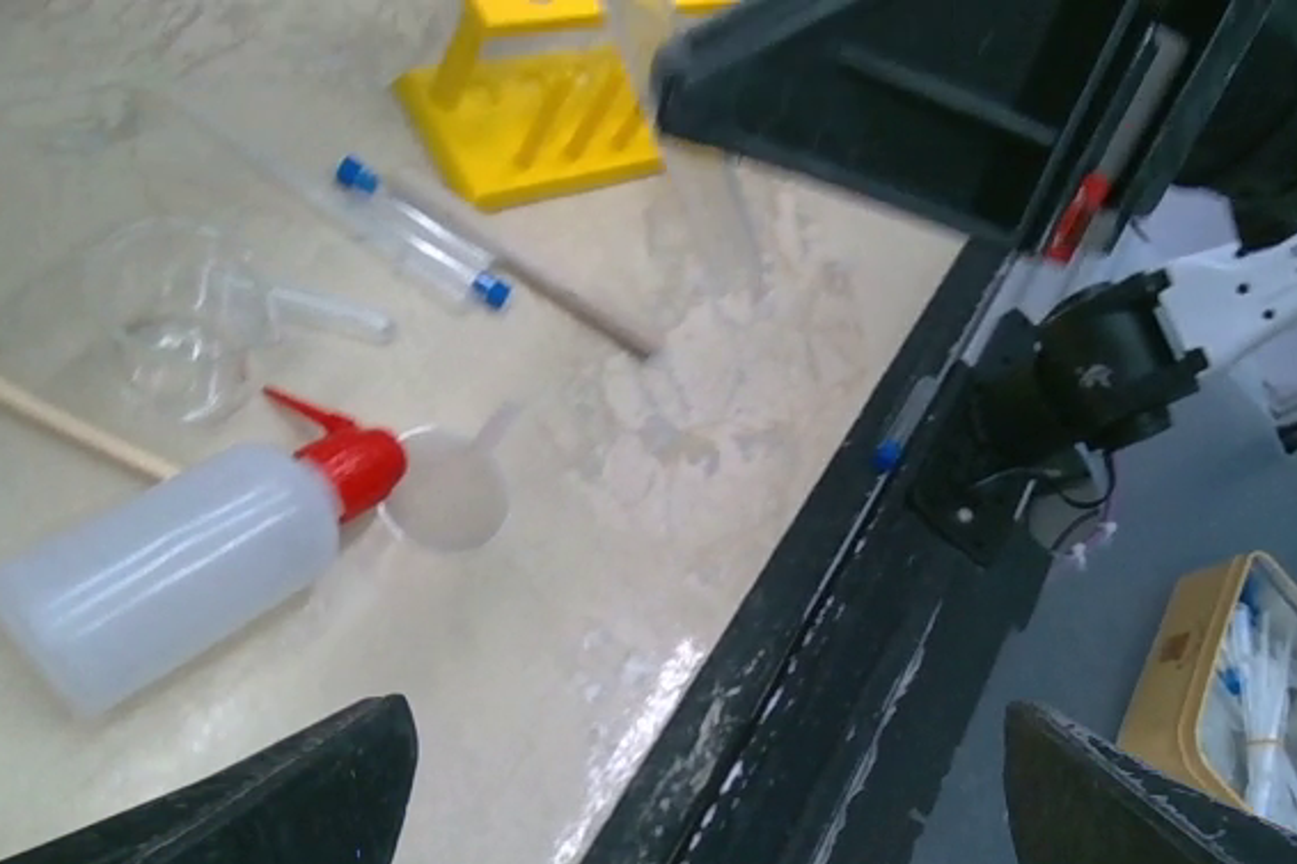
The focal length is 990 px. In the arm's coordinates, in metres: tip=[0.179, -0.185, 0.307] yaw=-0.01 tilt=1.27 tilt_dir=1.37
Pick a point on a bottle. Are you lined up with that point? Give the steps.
Bottle: pixel (122, 597)
Going straight down, the gripper lands at: (344, 857)
Gap right in the image ~ -0.091 m
Gap up in the image ~ 0.075 m
Image right, in the arm's axes = (cos(yaw), sin(yaw)) = (cos(-0.01), sin(-0.01)) = (1.000, -0.010)
Image up, in the arm's axes = (-sin(yaw), cos(yaw)) = (0.010, 1.000)
Move = gap right * image right + gap up * image up = -0.091 * (1.000, -0.010) + 0.075 * (0.010, 1.000) = (-0.090, 0.076) m
Target = tip + move = (0.179, -0.185) + (-0.090, 0.076) = (0.089, -0.109) m
Length of the move = sqrt((-0.090)**2 + 0.076**2) = 0.118 m
Lined up (within 0.02 m)? 0.118 >= 0.02, so no
